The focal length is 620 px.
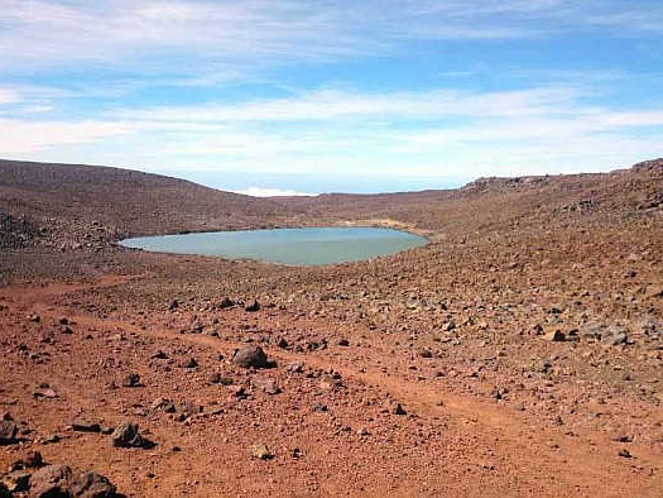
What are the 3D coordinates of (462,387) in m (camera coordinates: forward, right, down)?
(10.47, 2.18, 2.31)

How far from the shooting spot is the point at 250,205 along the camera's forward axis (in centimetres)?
6780

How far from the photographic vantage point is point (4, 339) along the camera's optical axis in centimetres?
1228

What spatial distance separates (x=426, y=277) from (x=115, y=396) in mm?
11403

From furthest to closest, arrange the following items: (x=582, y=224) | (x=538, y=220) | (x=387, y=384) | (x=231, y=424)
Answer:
(x=538, y=220), (x=582, y=224), (x=387, y=384), (x=231, y=424)

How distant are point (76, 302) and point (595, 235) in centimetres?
1587

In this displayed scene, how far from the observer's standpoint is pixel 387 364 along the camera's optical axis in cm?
1167

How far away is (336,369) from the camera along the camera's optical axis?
11.2m

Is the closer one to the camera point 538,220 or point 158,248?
point 538,220

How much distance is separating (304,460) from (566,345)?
6.82m

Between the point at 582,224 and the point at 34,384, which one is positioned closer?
the point at 34,384

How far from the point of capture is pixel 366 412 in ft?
29.4

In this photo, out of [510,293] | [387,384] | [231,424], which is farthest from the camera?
[510,293]

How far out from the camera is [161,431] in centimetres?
791

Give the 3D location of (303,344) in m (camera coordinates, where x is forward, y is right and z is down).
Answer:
(12.89, -0.58, 1.98)

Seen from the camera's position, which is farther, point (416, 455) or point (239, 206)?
point (239, 206)

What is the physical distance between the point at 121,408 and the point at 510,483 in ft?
17.2

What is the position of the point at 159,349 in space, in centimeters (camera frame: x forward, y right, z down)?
(1205, -337, 197)

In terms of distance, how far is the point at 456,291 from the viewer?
55.0ft

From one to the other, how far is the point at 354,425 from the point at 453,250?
15.0 meters

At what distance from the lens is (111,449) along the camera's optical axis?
7.19 metres

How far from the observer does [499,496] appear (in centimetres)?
678

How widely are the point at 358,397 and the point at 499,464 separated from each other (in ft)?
8.63
